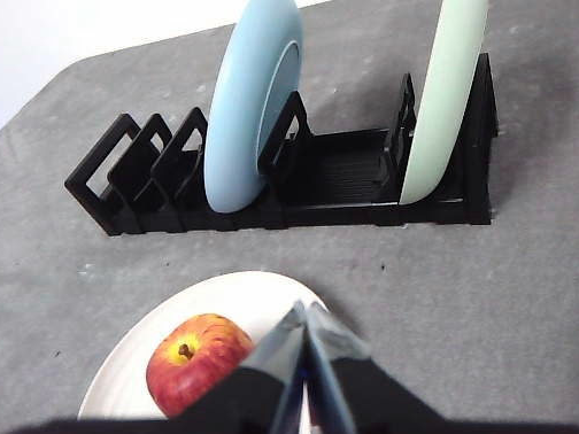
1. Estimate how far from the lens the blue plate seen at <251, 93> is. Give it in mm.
about 370 millimetres
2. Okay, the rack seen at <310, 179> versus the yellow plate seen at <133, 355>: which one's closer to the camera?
the yellow plate
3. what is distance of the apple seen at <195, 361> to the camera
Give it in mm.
about 315 millimetres
